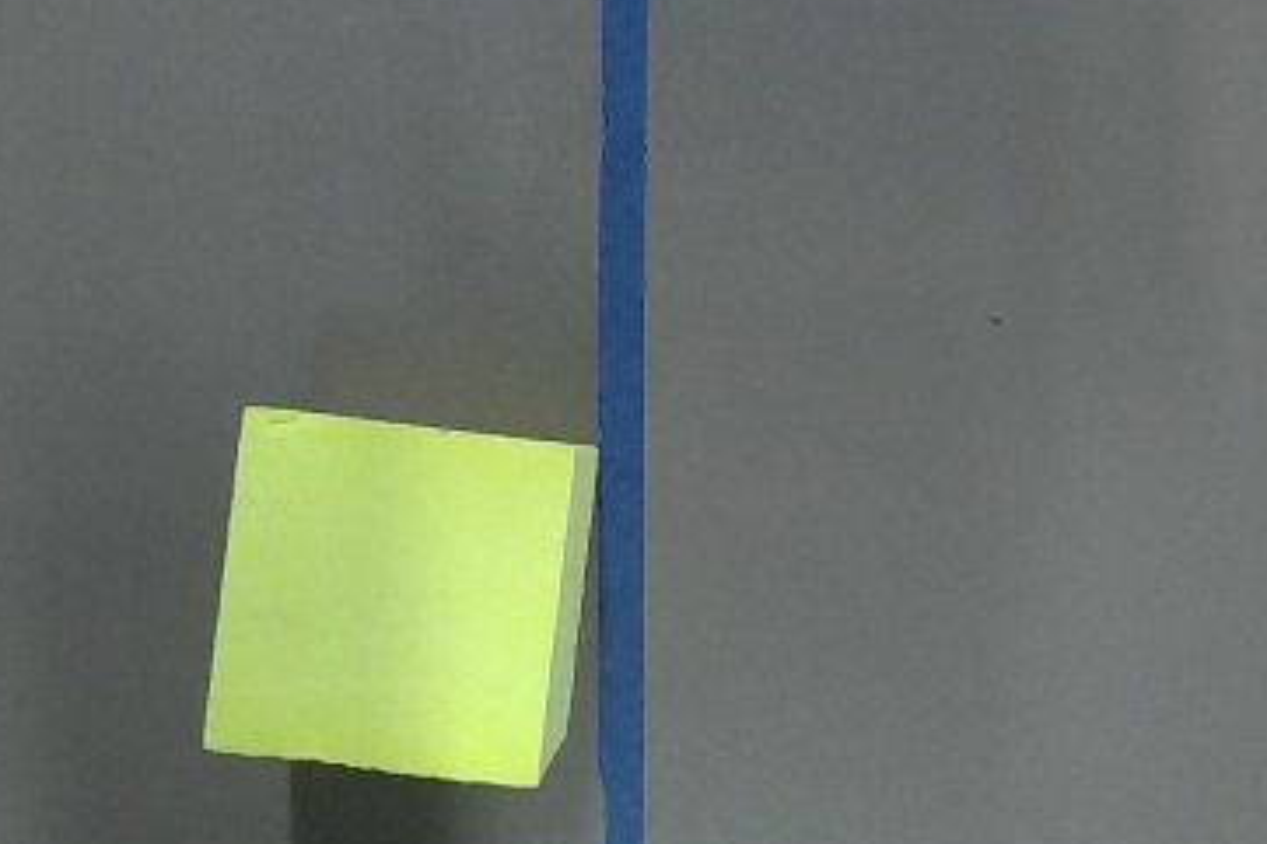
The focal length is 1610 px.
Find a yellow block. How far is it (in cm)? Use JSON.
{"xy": [393, 593], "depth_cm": 28.9}
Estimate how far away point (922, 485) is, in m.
0.351
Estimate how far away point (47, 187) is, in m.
0.349
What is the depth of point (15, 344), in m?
0.349
